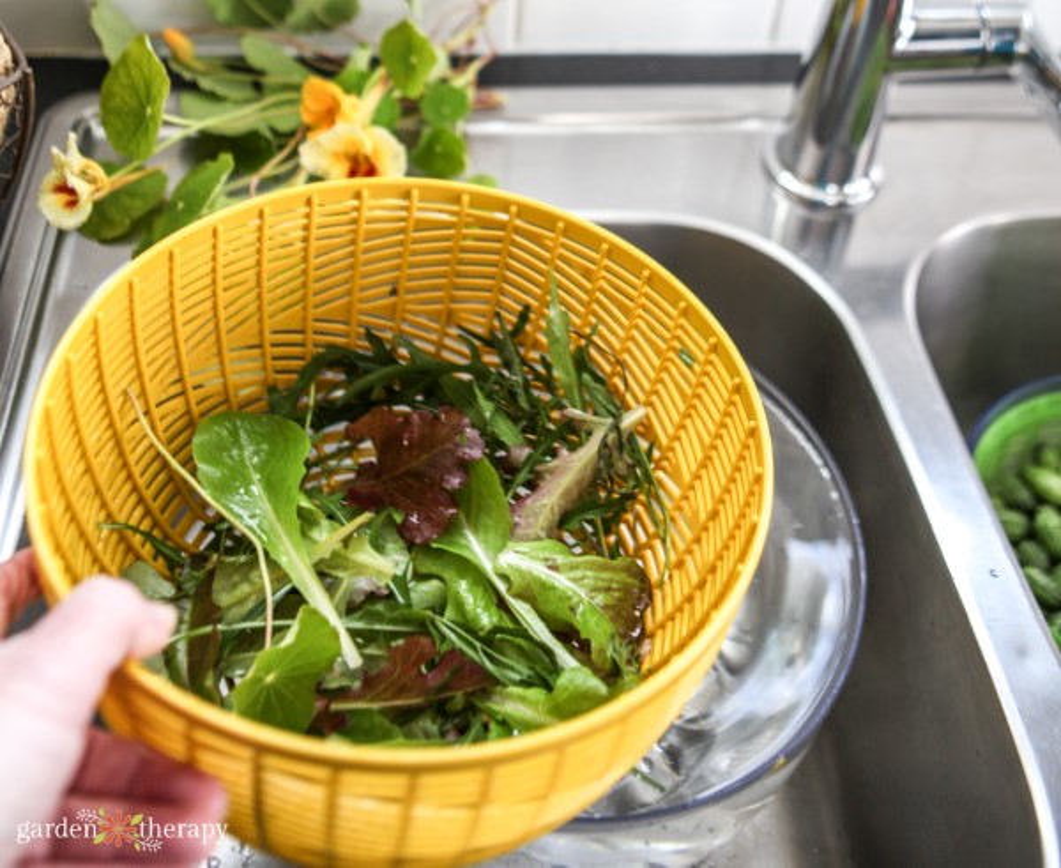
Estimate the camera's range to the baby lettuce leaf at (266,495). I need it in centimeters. 57.0 cm
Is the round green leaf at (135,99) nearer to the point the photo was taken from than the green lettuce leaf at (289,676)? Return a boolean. false
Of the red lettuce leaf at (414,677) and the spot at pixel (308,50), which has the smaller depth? the red lettuce leaf at (414,677)
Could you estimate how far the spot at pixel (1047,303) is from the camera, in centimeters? 81.9 cm
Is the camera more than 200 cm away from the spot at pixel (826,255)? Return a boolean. false
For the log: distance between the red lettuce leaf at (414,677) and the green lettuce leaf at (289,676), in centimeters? 5.1 cm
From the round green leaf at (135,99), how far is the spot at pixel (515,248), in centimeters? 16.3 cm
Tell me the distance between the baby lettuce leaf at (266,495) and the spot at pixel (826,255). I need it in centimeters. 31.7 cm
